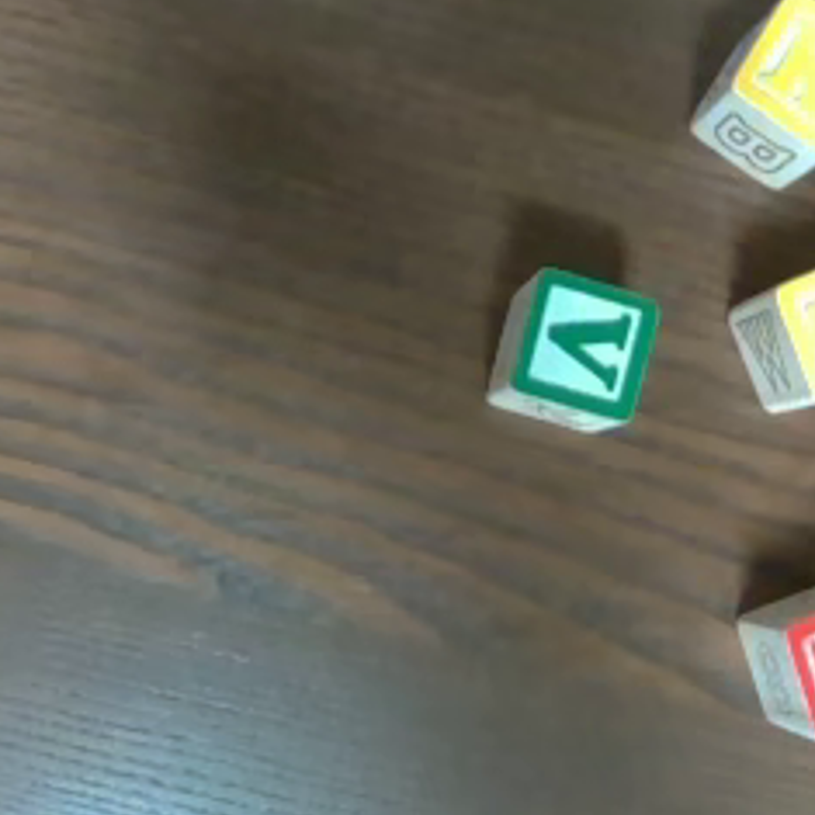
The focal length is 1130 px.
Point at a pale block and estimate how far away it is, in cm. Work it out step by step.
Position in the image: (577, 345)
Opposite edges: (505, 332), (645, 373)
Apparent size = √((645 − 505)² + (373 − 332)²) = 146 px
True size ≈ 3.4 cm
Distance = focal length × true size / apparent size = 1130 × 3.4 / 146 = 26.3 cm
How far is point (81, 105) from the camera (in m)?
0.284
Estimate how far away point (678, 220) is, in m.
0.296
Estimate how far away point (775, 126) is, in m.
0.269
